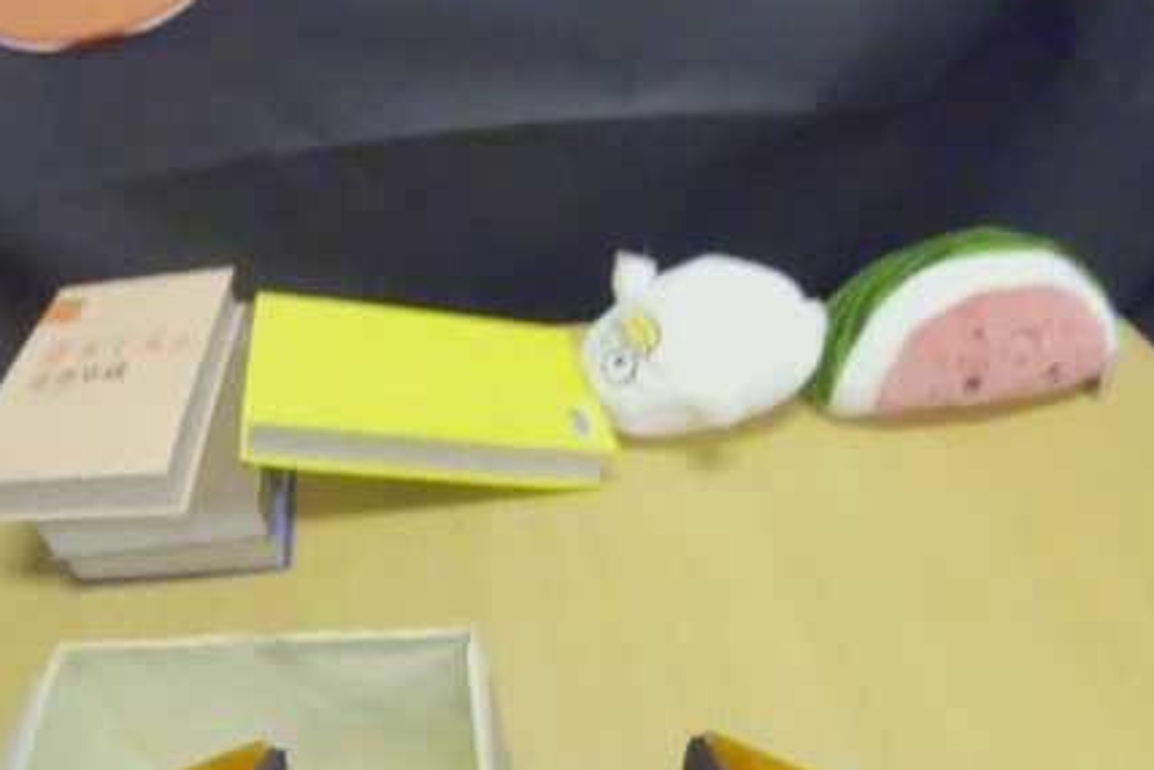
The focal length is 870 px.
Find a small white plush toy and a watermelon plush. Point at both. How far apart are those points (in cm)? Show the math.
Small white plush toy: at (704, 347), depth ≈ 60.4 cm
Watermelon plush: at (968, 320), depth ≈ 57.9 cm
Offset across the image ≈ 20.7 cm
Depth offset = 60.4 − 57.9 = 2.5 cm
Total distance = √(offset across the image² + depth offset²) = √(20.7² + 2.5²) = 20.9 cm
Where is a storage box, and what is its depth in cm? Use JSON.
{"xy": [368, 703], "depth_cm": 36.6}
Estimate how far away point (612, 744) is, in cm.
43.2
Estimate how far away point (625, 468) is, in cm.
63.7
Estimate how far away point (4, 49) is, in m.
0.625
